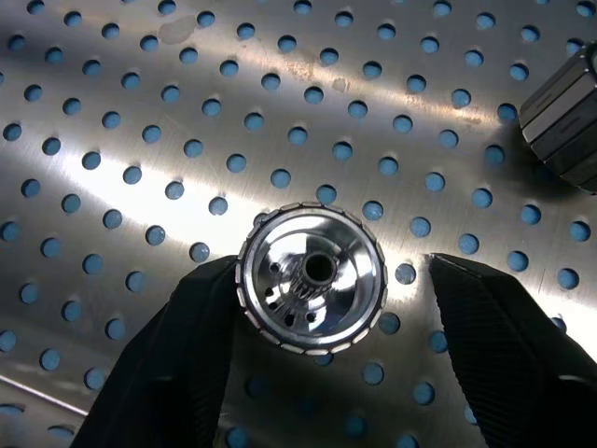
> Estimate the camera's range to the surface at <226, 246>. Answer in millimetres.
Approximately 111 mm.
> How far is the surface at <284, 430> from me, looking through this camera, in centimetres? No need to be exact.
Approximately 10 cm.
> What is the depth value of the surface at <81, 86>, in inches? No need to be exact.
Approximately 5 in.
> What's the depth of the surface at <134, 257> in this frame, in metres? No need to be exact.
Approximately 0.11 m.
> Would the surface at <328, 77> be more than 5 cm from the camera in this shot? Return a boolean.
True
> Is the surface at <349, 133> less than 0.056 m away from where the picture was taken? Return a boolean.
False
